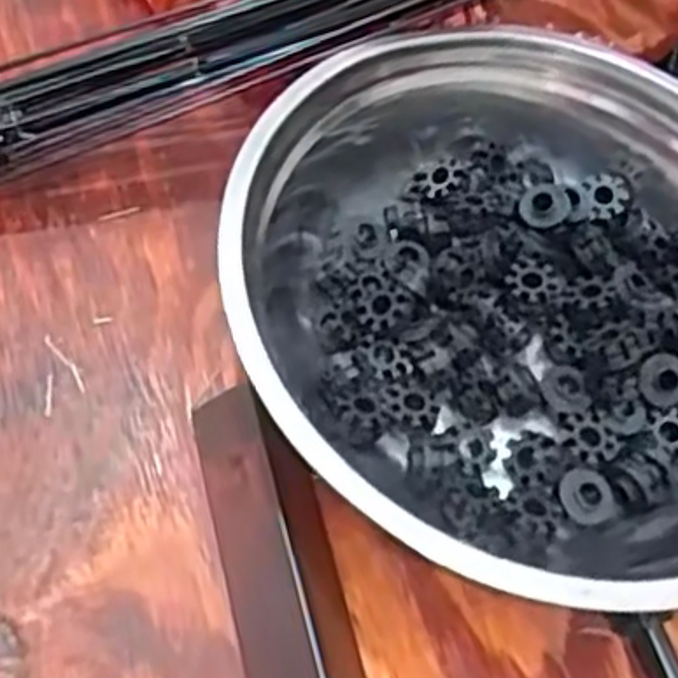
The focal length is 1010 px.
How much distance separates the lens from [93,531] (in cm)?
34.1

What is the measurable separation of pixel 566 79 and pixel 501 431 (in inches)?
5.68

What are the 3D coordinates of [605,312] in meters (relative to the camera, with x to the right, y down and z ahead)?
(0.098, -0.011, 0.375)

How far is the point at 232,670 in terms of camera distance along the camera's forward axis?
1.079ft

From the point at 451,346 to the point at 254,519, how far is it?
0.09m

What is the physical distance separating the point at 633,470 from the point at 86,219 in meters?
0.23

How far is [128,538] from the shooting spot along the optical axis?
0.34m

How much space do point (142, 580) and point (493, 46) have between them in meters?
0.24

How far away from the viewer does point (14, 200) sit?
395 millimetres

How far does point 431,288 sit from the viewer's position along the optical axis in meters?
0.37

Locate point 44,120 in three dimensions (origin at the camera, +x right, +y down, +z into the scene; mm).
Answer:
(-110, -82, 370)

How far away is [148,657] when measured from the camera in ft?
1.07

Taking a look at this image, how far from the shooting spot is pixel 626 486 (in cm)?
36.1

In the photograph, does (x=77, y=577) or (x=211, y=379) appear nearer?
(x=77, y=577)

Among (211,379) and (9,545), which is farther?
(211,379)

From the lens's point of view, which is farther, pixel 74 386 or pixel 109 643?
pixel 74 386

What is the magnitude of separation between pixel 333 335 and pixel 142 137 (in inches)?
4.91

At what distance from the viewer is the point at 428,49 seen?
15.46 inches

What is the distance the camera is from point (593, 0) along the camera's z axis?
0.41 m

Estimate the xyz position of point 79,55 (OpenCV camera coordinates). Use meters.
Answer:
(-0.102, -0.111, 0.385)

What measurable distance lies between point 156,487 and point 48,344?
0.07 meters
